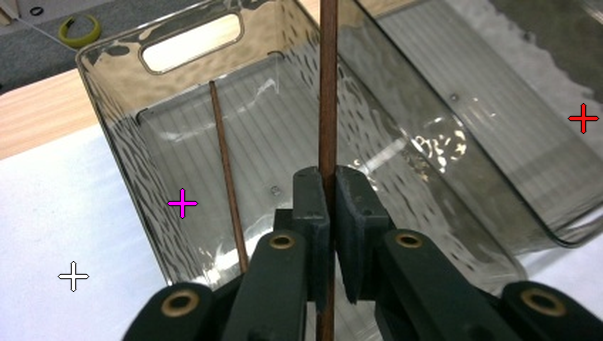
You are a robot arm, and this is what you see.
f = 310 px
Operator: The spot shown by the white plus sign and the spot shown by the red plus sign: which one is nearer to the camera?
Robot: the spot shown by the white plus sign
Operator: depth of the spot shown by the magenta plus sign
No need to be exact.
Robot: around 24 cm
